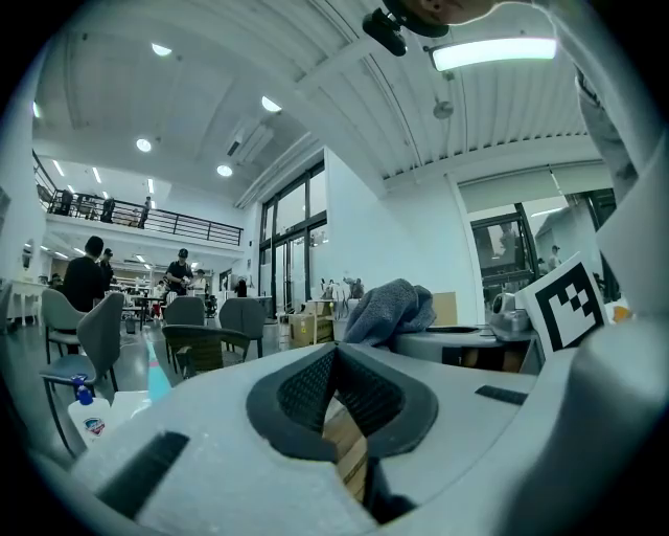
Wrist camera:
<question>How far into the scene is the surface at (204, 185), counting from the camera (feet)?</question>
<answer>Approximately 13.7 feet.</answer>
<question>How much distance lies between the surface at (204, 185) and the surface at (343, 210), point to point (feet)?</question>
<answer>Approximately 16.7 feet.</answer>
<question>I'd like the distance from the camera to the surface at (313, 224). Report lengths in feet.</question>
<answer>Approximately 12.6 feet.</answer>
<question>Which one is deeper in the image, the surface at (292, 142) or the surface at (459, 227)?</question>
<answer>The surface at (292, 142).</answer>
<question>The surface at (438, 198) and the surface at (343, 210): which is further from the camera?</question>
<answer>The surface at (343, 210).</answer>
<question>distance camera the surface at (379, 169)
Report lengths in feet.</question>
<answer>Approximately 7.2 feet.</answer>
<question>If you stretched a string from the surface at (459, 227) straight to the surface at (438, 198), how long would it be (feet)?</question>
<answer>Approximately 1.8 feet.</answer>
